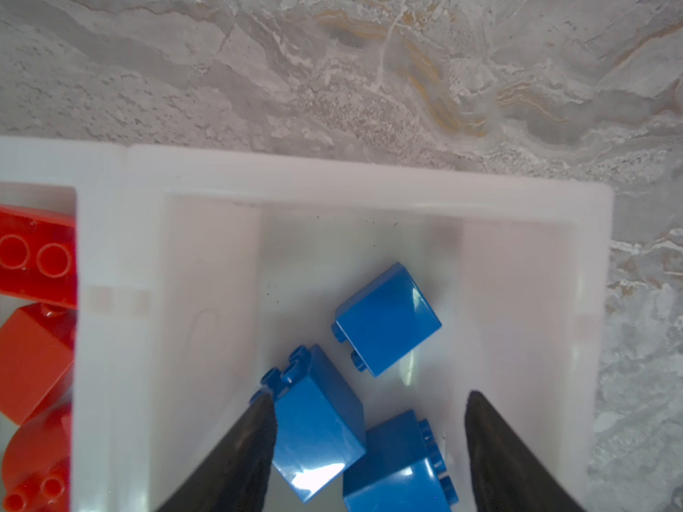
If you want to line up with the red lego at (18, 245), is it a left or a right move?
Answer: left
How far forward is the red lego at (18, 245), measured from the fingertips along where the gripper points (centimeters)? Roughly is fine. Leave out the unit.
Answer: 5
How far does the hand have to reach forward to get level with the blue brick at (385, 318) (centimeters)? Roughly is fine. Leave out the unit.
Answer: 4
side-to-side offset of the blue brick at (385, 318) from fingertips
I need it in centimeters. Roughly is fine. Leave out the unit. Positive means right.
Answer: 1
What's the image-vertical offset of the red lego at (18, 245) from the gripper's line in the wrist camera (centimeters)? Roughly is fine. Leave out the unit. Use signs: + is up.
Answer: 3
